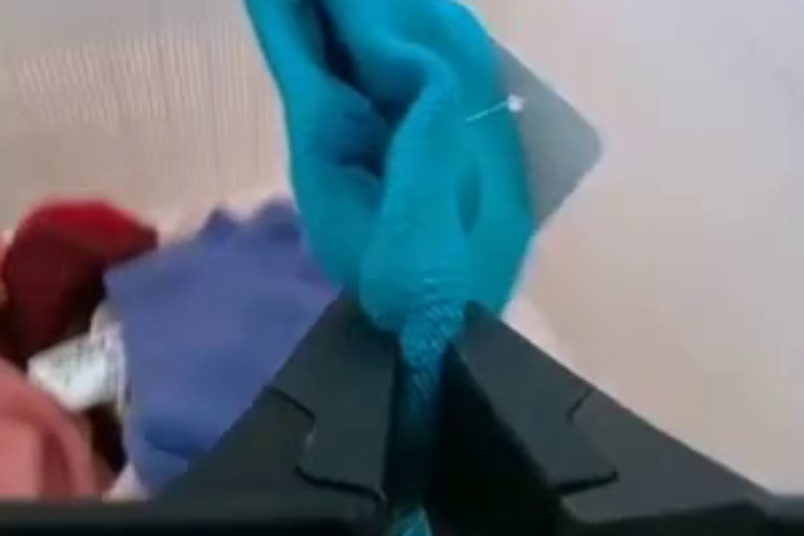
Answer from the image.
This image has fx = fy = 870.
### If you read the photo like a line of English text, does the red sock located at x=81, y=237 come after or before the middle?
Before.

### A puck slides from the white paper tag located at x=76, y=368 horizontally toward the right border of the image. Will it go over the image's central vertical line?
Yes.

### Suppose the lens faces south horizontally: is the pink garment located at x=33, y=462 more to the east or west of the image centre?
East.

### If this photo were flipped left to right, which half would the red sock located at x=81, y=237 appear in, right or left?
Right.

